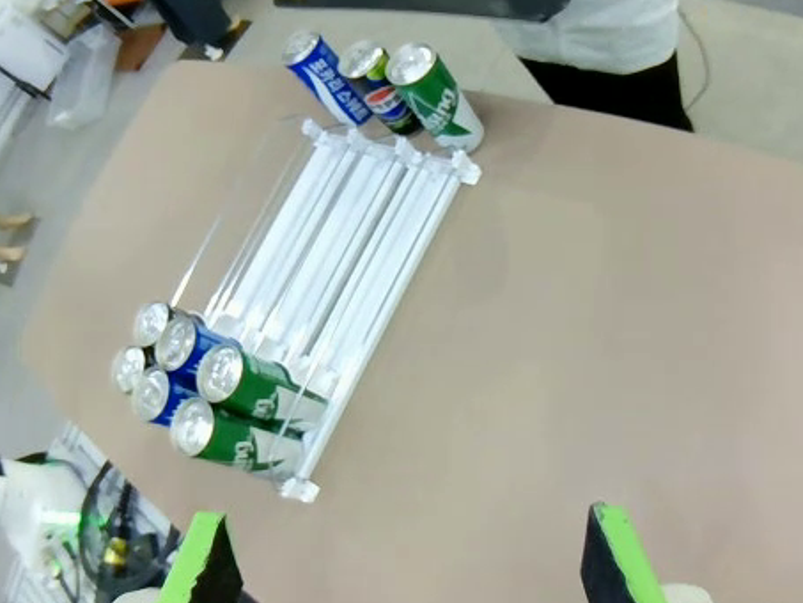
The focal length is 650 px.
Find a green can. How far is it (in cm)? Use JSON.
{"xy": [420, 77], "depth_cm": 56.5}
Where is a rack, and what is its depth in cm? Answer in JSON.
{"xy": [307, 295], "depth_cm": 69.6}
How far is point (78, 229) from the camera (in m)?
0.99
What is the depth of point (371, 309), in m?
0.65
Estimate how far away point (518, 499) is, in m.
0.53
